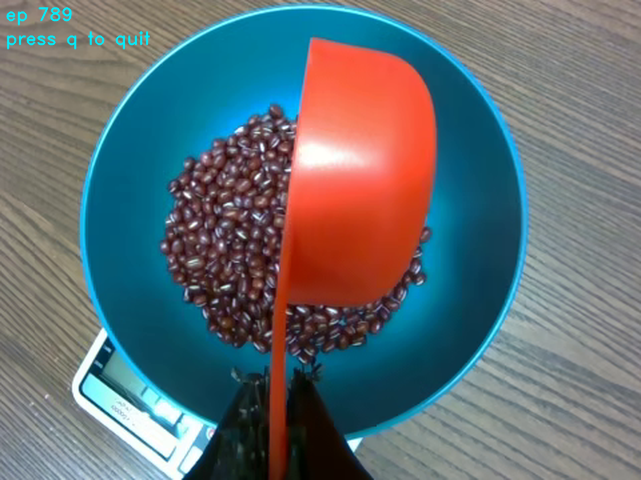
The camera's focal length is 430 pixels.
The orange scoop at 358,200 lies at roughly 0.10 metres from the camera.
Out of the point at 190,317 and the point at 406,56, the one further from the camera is the point at 190,317.
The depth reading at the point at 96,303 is 0.16 metres.
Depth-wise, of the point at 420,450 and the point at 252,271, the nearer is the point at 252,271.
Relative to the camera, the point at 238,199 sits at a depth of 0.21 metres.
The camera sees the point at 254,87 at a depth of 0.21 metres.
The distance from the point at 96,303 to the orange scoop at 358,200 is 0.11 metres.
